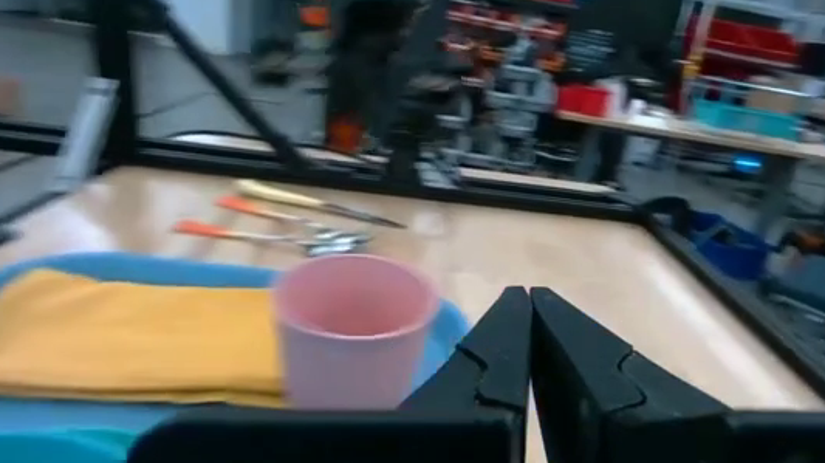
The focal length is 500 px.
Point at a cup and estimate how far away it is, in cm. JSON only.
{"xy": [355, 302], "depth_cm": 27.2}
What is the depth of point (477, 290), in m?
0.476
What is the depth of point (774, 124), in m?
2.501
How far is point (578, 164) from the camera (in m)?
2.629
